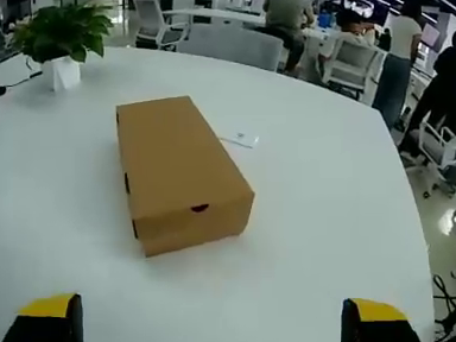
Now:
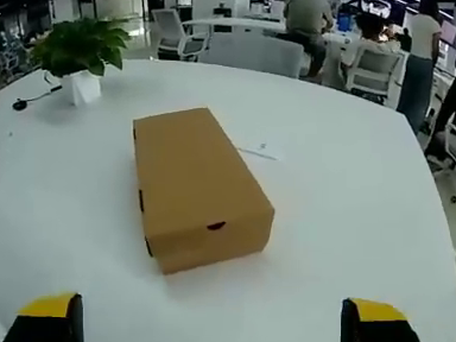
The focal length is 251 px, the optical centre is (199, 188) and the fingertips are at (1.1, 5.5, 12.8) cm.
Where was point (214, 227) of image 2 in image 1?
[198, 209]
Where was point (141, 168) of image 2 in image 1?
[125, 152]
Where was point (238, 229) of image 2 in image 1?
[220, 212]
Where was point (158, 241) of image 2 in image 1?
[144, 223]
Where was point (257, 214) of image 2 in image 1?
[238, 197]
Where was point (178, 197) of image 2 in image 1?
[163, 180]
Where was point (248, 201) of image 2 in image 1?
[230, 185]
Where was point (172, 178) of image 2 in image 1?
[157, 162]
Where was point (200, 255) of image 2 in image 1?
[182, 238]
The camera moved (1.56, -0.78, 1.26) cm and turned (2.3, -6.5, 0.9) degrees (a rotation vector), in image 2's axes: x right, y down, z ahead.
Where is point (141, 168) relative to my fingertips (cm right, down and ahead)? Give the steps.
Match in image 1: (125, 152)
Lens distortion: too large to triangulate
Depth ≈ 36.2 cm
Right of the camera ≈ -8.6 cm
Down from the camera ≈ -3.0 cm
From the fingertips = (right, down, depth) − fingertips = (-8.6, -3.0, 36.2) − (1.1, 5.5, 12.8) = (-9.7, -8.5, 23.4) cm
Between the fingers? no
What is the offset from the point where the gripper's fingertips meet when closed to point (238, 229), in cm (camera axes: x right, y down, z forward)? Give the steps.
Match in image 1: (220, 212)
Lens distortion: too large to triangulate
Depth ≈ 30.1 cm
Right of the camera = (x − centre x) × depth / focal length = (238 − 199) × 30.1 / 251 = 4.7 cm
Down from the camera = (y − centre y) × depth / focal length = (229 − 188) × 30.1 / 251 = 4.9 cm
From the fingertips = (right, down, depth) − fingertips = (4.7, 4.9, 30.1) − (1.1, 5.5, 12.8) = (3.6, -0.6, 17.3) cm
Between the fingers? no
